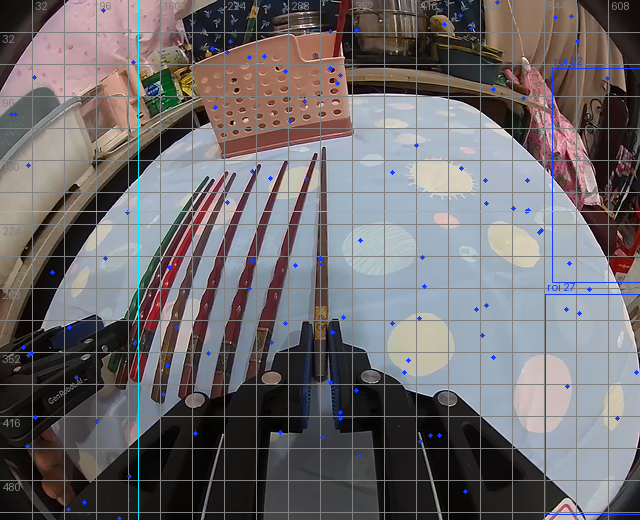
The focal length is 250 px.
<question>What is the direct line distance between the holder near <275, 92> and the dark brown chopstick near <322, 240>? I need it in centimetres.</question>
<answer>20.4 cm</answer>
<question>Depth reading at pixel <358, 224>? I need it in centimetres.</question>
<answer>17.5 cm</answer>
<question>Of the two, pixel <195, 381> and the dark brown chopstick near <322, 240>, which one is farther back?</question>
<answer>the dark brown chopstick near <322, 240></answer>
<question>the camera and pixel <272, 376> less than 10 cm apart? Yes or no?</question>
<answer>yes</answer>
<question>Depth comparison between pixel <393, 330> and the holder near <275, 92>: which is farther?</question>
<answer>the holder near <275, 92></answer>
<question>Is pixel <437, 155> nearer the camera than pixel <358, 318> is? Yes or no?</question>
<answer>no</answer>
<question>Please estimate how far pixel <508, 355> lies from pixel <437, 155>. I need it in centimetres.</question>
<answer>21.2 cm</answer>
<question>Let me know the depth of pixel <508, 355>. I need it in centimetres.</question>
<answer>9.9 cm</answer>
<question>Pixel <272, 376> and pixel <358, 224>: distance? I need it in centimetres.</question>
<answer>12.9 cm</answer>
